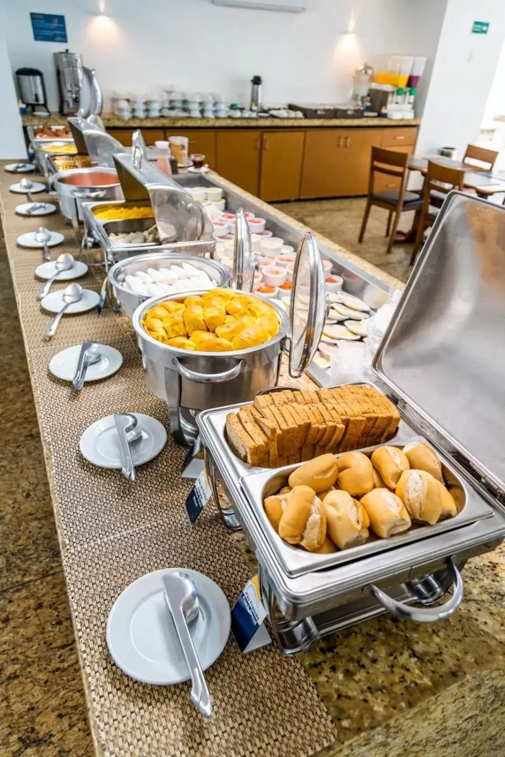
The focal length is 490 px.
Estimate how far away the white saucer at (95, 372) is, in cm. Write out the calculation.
Endpoints: (48, 366), (122, 361)
True size ~ 18.6 cm
Size in the image = sqrt((122 - 48)**2 + (366 - 361)**2) = 74 px
Depth = focal length * true size / size in the image = 490 * 18.6 / 74 = 123.2 cm
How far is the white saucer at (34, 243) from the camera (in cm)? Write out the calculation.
Endpoints: (16, 240), (64, 240)
True size ~ 19.2 cm
Size in the image = 64 - 16 = 48 px
Depth = focal length * true size / size in the image = 490 * 19.2 / 48 = 196.0 cm
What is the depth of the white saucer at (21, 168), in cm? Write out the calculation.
Endpoints: (3, 168), (34, 168)
True size ~ 19.5 cm
Size in the image = 34 - 3 = 31 px
Depth = focal length * true size / size in the image = 490 * 19.5 / 31 = 308.2 cm
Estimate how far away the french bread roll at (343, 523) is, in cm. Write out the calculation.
Endpoints: (342, 490), (342, 550)
True size ~ 6.8 cm
Size in the image = 550 - 490 = 60 px
Depth = focal length * true size / size in the image = 490 * 6.8 / 60 = 55.5 cm
